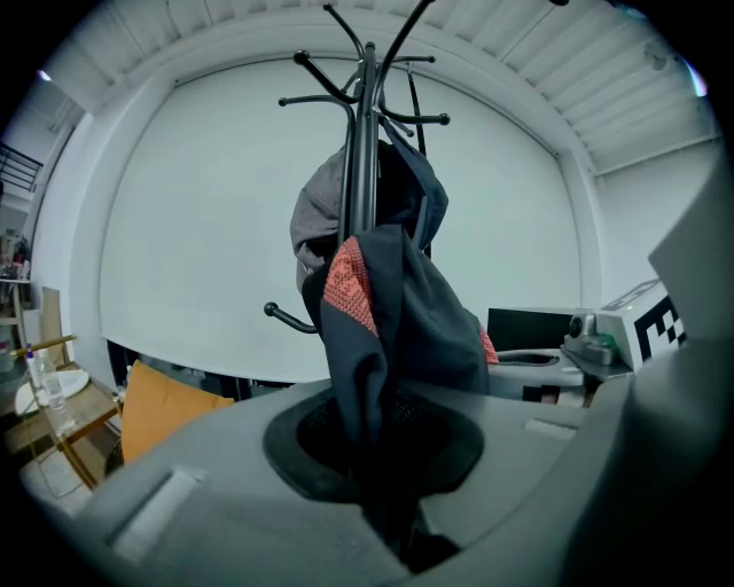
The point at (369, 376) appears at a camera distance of 8 centimeters.
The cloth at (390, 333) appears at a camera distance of 10 centimeters.
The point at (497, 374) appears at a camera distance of 9 centimeters.
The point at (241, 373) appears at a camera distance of 50 centimeters.
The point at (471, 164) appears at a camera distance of 68 centimeters.
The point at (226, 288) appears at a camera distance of 50 centimeters.
